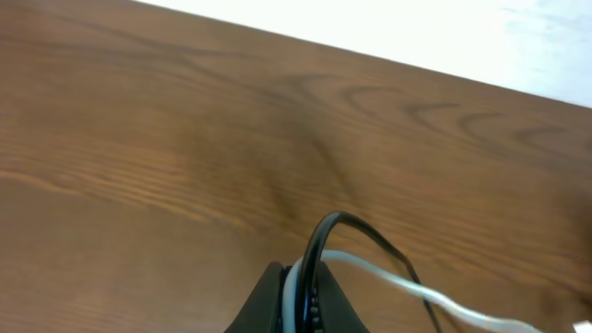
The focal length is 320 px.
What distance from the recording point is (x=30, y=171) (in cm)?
40.7

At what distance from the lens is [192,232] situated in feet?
1.317

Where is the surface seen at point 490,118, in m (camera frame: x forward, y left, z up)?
(0.549, -0.337, 0.084)

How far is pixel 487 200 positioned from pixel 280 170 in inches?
12.44

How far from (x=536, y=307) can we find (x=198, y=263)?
1.458 feet

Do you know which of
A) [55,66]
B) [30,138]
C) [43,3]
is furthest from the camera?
[43,3]

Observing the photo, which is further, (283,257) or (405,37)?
(405,37)

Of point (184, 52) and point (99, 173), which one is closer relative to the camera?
point (99, 173)

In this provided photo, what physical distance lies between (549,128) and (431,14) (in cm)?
30.2

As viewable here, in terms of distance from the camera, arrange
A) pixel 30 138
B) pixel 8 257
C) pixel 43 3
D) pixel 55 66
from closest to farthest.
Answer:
pixel 8 257, pixel 30 138, pixel 55 66, pixel 43 3

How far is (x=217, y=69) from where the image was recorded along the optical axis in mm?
517

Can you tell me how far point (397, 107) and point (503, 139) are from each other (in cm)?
18.8

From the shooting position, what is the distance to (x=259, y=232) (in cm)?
41.3

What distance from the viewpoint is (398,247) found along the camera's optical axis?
0.430 meters

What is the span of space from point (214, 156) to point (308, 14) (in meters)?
0.277

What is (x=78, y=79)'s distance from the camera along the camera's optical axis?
0.475m

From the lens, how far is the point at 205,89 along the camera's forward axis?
1.632 ft

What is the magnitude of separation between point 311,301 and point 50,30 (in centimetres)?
63.5

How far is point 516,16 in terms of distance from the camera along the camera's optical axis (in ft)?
1.507

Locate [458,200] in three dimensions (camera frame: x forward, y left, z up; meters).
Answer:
(0.472, -0.240, -0.050)

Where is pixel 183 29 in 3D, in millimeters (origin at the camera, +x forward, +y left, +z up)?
(545, 192, 234)

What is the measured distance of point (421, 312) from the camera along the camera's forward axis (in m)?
0.398
